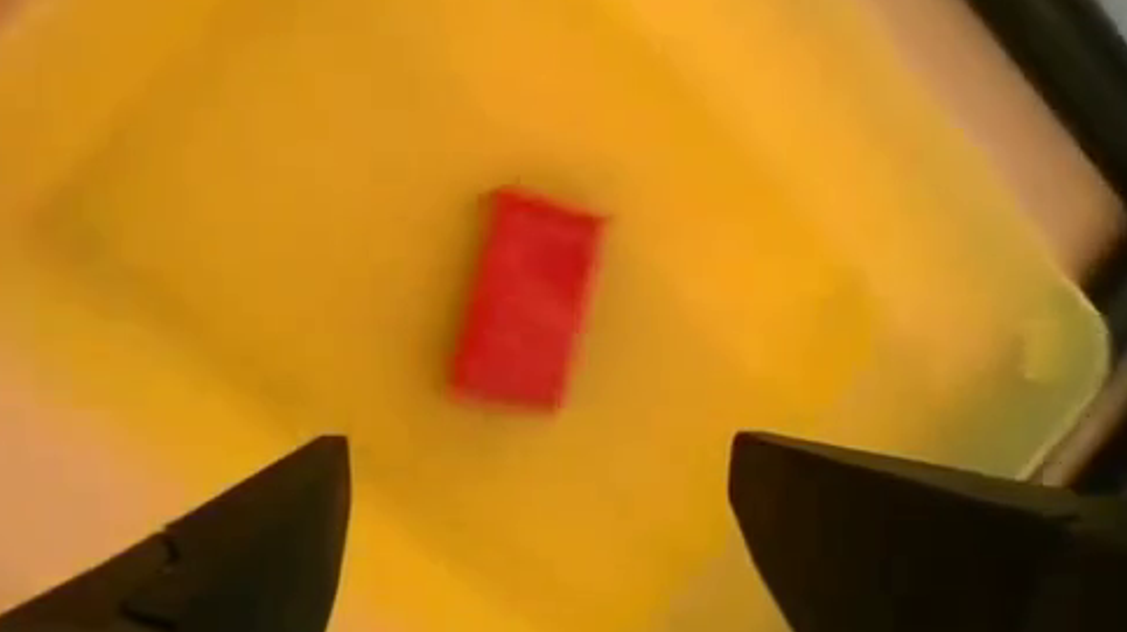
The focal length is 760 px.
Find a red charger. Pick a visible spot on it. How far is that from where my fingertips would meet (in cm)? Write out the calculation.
Where the fingertips would meet: pixel (556, 472), depth ≈ 10.9 cm
Red charger: pixel (533, 285), depth ≈ 22.1 cm
Forward = object depth − fingertip depth = 22.1 − 10.9 = 11.2 cm
Right of the fingertips ≈ 0.4 cm
Down from the fingertips ≈ -3.6 cm
Straight-line distance = √(forward² + right² + down²) = √(11.2² + 0.4² + (-3.6)²) = 11.8 cm
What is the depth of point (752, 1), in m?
0.242
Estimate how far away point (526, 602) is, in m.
0.253
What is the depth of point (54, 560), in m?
0.218
